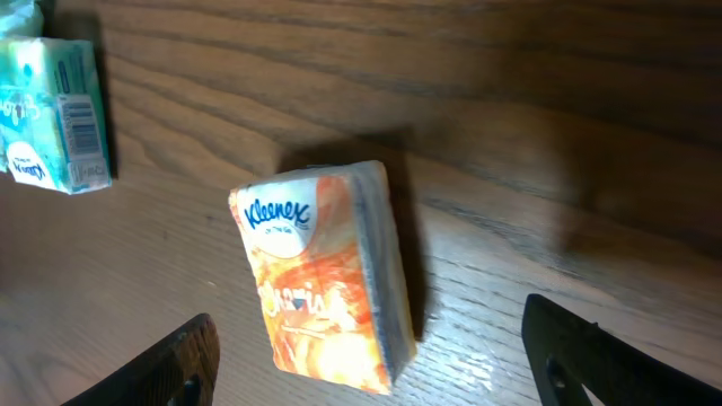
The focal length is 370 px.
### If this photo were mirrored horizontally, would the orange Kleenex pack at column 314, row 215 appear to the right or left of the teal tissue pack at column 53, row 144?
left

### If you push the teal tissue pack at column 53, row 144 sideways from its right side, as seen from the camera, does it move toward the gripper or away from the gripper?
away from the gripper

